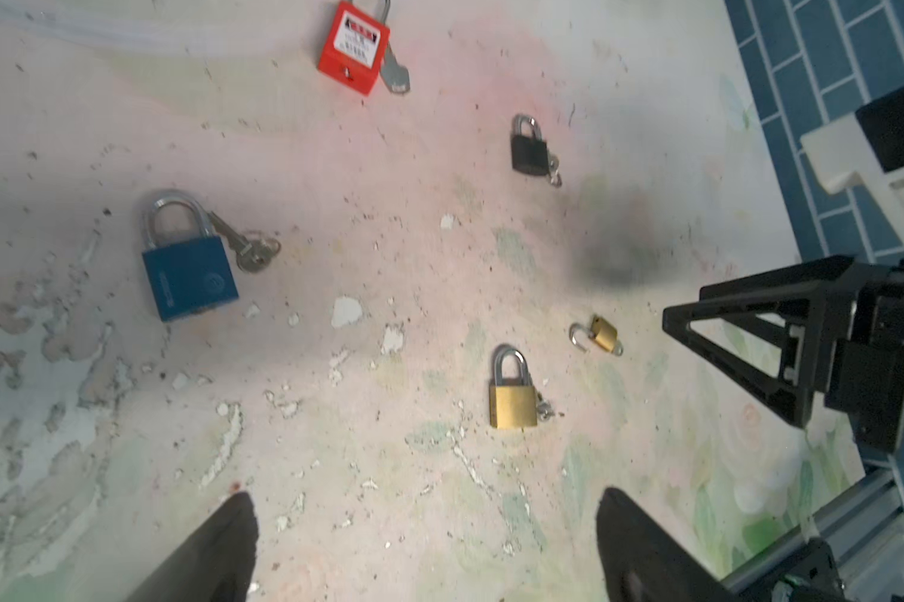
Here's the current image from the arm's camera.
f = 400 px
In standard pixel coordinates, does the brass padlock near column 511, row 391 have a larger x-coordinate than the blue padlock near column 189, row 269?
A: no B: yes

B: yes

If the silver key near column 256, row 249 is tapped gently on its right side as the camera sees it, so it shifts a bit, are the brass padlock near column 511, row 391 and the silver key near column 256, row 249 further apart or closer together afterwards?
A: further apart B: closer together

A: further apart

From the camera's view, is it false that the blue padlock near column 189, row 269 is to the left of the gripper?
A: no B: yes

A: no

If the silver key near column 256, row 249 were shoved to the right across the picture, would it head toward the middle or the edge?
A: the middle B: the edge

A: the middle

